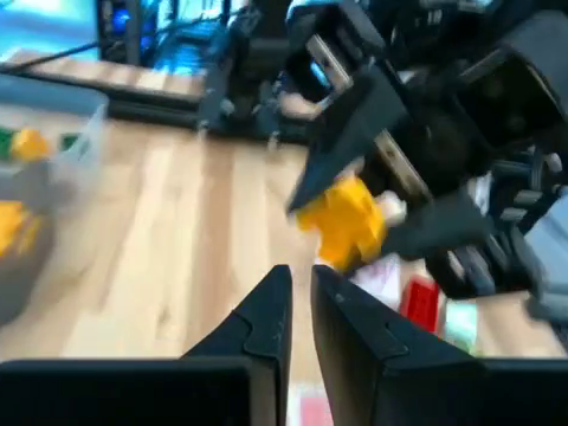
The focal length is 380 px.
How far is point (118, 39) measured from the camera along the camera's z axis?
208.7 centimetres

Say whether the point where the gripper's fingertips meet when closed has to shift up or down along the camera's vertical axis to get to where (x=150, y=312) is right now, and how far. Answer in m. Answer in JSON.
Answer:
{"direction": "down", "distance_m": 0.070}

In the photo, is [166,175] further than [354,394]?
Yes

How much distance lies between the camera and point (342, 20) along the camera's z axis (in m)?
0.204

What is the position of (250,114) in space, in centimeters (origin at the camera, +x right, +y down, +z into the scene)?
(-5.1, -14.8, 57.4)

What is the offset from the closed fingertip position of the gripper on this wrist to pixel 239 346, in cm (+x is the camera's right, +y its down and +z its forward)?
(-1.3, 0.1, -4.8)

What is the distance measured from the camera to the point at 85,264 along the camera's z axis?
36.3 centimetres

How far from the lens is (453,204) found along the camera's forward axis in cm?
19.2

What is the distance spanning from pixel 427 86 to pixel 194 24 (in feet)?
9.739

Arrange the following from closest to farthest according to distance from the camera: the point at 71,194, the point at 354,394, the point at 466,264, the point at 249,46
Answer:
the point at 354,394
the point at 466,264
the point at 71,194
the point at 249,46

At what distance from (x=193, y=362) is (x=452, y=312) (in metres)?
0.419

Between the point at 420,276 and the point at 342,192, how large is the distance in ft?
1.070

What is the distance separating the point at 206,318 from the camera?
35.0 cm

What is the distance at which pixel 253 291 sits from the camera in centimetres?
8.6

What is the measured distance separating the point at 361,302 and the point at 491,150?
0.518 ft

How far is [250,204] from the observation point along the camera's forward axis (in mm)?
485

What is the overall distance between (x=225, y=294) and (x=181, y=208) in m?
0.129

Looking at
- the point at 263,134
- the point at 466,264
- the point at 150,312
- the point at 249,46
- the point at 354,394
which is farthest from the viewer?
the point at 263,134

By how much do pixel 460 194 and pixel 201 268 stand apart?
27.2 centimetres

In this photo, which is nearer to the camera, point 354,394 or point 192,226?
point 354,394

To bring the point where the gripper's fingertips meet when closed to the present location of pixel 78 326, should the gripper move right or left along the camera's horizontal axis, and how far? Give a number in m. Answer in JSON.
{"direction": "left", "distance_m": 0.180}

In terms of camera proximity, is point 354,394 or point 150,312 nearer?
point 354,394

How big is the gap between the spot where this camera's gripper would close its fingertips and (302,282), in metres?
0.305

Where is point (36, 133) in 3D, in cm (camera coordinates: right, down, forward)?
(-29.6, -9.5, 44.3)

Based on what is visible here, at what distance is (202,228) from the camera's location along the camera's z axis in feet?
1.425

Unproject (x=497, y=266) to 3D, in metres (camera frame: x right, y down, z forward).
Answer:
(0.118, 0.030, 0.214)

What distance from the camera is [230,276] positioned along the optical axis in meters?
0.393
